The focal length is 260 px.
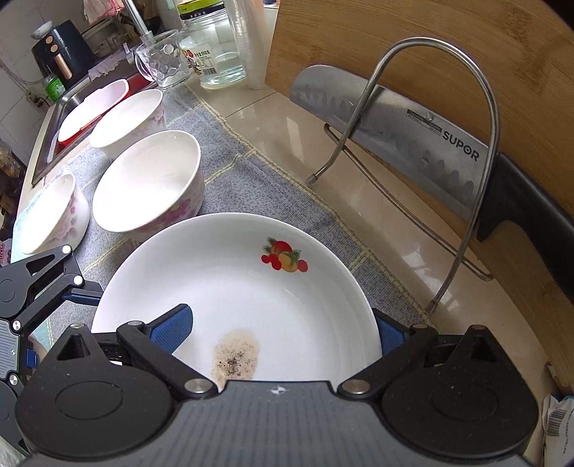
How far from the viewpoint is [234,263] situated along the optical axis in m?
0.149

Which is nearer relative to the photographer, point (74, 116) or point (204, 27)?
point (204, 27)

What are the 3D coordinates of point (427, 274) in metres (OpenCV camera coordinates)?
(0.110, 0.020, 0.174)

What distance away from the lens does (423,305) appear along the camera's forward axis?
0.164 meters

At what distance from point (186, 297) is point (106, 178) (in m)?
0.155

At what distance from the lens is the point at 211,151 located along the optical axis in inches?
10.33

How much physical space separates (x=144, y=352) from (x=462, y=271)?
0.207 m

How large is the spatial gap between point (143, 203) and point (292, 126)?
17.7 cm

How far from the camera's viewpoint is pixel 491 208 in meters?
0.096

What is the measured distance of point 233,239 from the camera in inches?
5.72

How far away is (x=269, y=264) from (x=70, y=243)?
22.9 centimetres

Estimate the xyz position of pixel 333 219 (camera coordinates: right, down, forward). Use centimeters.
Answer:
(4.4, -2.1, 20.6)

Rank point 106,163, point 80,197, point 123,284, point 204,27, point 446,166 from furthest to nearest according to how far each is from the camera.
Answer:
point 106,163, point 204,27, point 80,197, point 123,284, point 446,166

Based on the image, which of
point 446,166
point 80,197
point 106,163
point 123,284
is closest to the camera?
point 446,166

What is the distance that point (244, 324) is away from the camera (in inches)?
5.56

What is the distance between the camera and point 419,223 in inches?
6.32

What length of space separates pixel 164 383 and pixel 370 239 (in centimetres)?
17.3

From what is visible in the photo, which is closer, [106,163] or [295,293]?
[295,293]

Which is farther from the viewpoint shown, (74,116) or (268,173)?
(74,116)

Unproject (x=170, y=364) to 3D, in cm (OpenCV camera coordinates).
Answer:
(-2.9, 3.2, 6.4)

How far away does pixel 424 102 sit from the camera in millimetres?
110

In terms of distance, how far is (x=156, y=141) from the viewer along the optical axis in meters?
0.222

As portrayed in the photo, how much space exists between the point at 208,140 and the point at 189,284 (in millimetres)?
189
